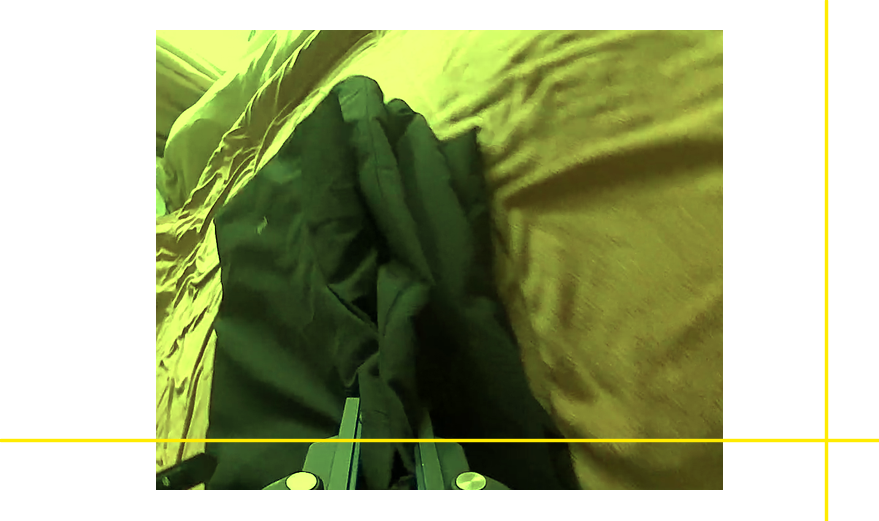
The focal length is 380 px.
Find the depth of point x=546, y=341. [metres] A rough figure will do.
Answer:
About 0.15 meters.
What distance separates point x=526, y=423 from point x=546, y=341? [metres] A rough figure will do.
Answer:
Estimated: 0.04 meters.
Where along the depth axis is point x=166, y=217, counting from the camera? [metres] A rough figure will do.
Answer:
About 0.92 meters from the camera.
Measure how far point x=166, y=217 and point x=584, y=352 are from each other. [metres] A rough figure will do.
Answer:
Best guess: 1.17 meters.
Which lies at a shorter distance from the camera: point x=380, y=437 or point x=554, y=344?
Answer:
I'd say point x=380, y=437.
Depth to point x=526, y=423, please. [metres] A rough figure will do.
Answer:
Approximately 0.12 meters.
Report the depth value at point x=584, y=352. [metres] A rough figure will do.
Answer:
It's 0.13 meters away.
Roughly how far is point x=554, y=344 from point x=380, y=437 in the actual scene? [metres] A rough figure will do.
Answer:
My estimate is 0.08 meters.
